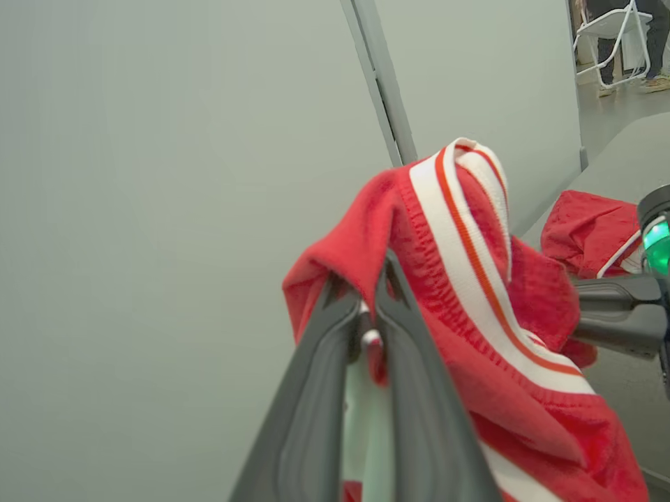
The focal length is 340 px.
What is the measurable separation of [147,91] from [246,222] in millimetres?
240

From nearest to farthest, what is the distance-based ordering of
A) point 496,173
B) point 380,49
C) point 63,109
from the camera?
point 496,173 → point 63,109 → point 380,49

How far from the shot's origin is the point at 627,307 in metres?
0.183

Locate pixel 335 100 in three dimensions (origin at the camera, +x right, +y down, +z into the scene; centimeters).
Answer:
(0.1, -30.2, 66.2)

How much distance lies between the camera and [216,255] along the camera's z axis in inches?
22.76

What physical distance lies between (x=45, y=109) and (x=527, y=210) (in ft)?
4.096

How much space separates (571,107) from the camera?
1204mm

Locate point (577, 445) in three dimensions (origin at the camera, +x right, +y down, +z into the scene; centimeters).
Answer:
(9.2, 7.4, 12.2)

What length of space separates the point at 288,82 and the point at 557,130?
1079mm

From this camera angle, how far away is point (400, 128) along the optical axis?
77.8 centimetres

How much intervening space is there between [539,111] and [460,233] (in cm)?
125.9

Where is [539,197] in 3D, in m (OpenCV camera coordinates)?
(0.735, -0.193, 1.163)

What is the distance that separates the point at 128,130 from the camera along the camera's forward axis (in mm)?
476

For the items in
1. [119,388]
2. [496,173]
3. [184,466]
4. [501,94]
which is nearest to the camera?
[496,173]

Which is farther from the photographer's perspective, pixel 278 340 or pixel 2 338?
pixel 278 340

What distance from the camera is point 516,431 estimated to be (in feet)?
0.347

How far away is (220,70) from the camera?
0.533 metres

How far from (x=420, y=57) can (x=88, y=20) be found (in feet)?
2.115

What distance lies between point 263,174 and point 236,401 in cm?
41.7

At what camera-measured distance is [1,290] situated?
1.403 feet

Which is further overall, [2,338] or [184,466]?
[184,466]

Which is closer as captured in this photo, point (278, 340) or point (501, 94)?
point (278, 340)

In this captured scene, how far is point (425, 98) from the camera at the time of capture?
79.7 centimetres
